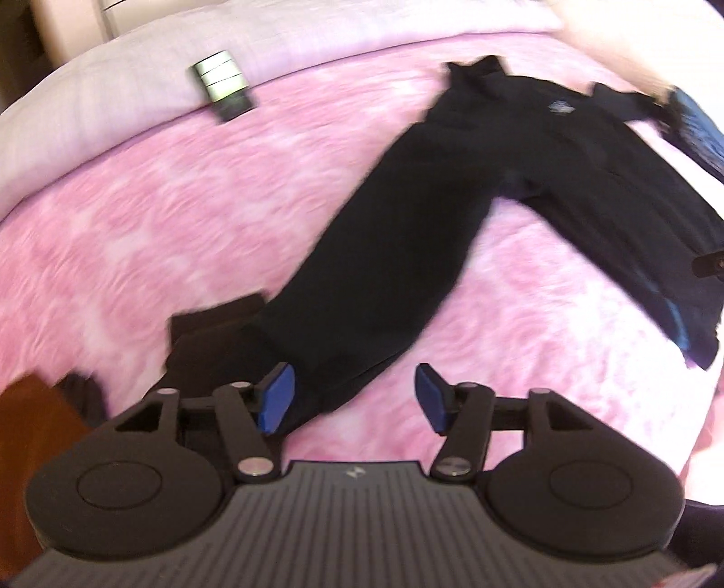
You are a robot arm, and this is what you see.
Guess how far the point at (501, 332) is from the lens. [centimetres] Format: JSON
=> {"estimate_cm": 30.9}
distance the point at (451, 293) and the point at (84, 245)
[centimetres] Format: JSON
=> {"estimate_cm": 50.3}
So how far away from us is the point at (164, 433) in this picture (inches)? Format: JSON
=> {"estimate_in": 2.7}
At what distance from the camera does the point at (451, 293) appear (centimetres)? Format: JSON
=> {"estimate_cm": 33.3}
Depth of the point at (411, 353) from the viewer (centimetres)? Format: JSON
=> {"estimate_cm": 30.2}
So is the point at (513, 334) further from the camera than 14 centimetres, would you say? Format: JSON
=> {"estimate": true}
